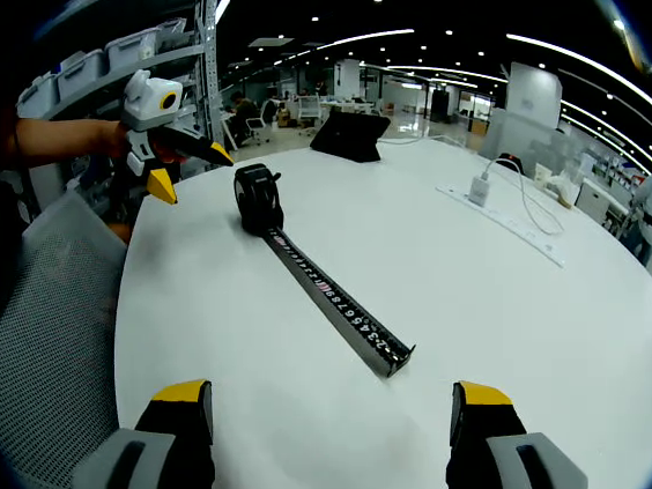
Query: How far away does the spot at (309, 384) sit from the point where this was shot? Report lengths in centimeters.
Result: 16.0cm, roughly.
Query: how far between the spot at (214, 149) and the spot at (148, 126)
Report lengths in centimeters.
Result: I'd say 10.9cm.
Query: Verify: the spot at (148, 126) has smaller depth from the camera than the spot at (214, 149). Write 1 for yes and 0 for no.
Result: 1
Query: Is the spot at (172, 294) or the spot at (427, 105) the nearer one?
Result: the spot at (172, 294)
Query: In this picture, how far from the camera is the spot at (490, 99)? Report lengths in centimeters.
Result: Around 405.3cm.
